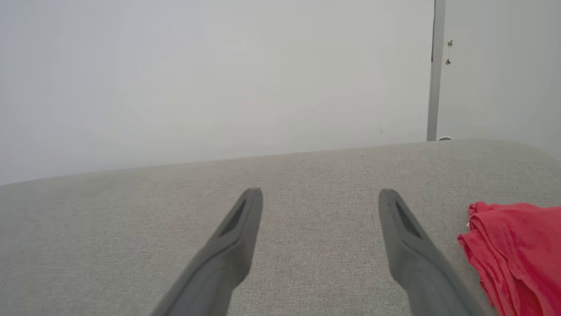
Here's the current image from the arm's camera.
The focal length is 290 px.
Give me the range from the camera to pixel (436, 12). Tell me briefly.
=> 19.9 inches from the camera.
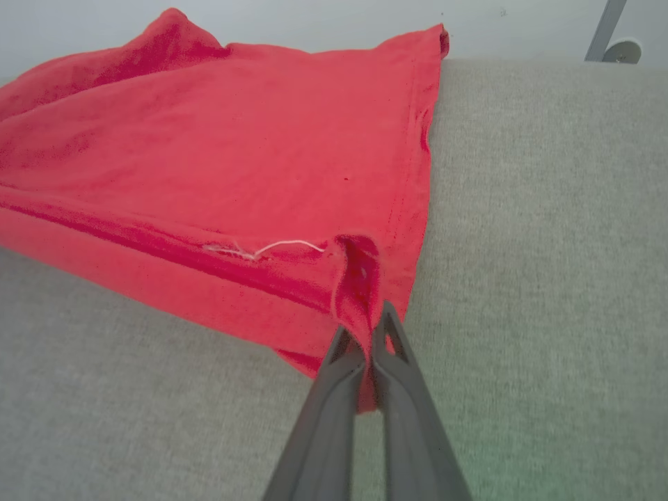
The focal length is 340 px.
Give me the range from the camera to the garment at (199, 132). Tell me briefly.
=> 9.0 inches from the camera.
